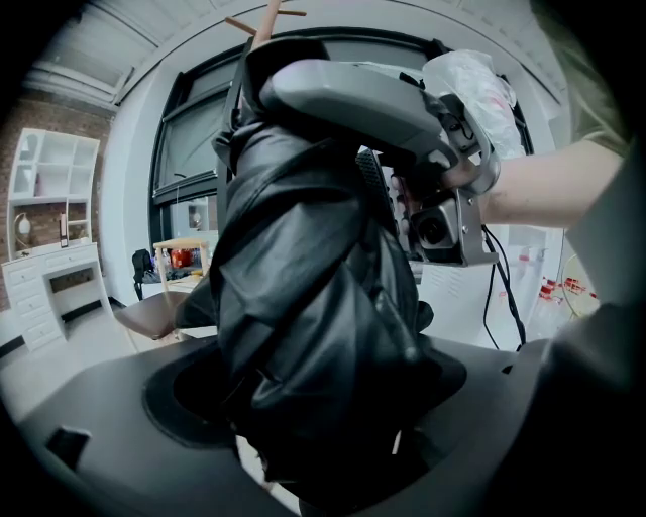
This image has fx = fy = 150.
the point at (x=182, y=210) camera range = 1066 millimeters
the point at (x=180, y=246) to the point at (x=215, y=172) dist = 538 millimeters
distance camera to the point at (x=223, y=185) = 778 millimeters
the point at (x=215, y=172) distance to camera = 796 millimeters
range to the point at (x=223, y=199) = 794 millimeters
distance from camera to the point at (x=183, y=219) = 1086 millimeters
